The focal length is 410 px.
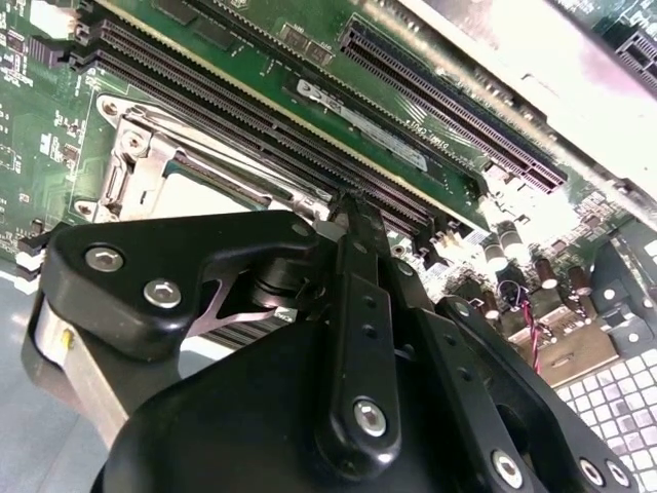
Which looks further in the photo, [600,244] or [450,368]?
[600,244]

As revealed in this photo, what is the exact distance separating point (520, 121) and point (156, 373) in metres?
0.07

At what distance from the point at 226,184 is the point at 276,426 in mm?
114

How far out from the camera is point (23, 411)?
0.18m

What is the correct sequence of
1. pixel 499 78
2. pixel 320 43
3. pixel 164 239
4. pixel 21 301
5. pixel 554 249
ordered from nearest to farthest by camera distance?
1. pixel 499 78
2. pixel 164 239
3. pixel 320 43
4. pixel 554 249
5. pixel 21 301

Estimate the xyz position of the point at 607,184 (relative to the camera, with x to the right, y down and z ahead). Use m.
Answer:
(0.048, -0.010, 0.069)

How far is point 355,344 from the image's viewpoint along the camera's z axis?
78 millimetres

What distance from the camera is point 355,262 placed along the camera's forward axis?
0.359ft

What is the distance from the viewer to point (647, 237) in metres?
0.15

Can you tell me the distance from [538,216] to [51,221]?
0.22 m

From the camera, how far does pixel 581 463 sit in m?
0.08

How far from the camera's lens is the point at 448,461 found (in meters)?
0.07

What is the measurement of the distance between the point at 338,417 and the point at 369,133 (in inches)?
3.42

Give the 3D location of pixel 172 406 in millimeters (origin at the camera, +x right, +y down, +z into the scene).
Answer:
(-23, 24, 60)

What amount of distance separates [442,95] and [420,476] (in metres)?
0.10

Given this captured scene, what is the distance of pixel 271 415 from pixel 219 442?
10 mm

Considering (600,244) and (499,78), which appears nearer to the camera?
(499,78)

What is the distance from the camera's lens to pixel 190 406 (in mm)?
61

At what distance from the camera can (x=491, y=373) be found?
0.334 ft

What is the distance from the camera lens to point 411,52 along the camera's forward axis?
0.13 m

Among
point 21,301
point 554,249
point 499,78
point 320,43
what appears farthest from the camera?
point 21,301

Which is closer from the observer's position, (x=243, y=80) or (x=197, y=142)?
(x=243, y=80)

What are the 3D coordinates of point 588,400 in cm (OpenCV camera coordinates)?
(10.7, 6.4, 16.5)
